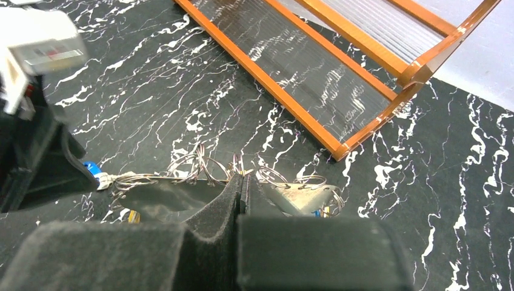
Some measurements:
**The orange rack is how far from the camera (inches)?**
~18.5 in

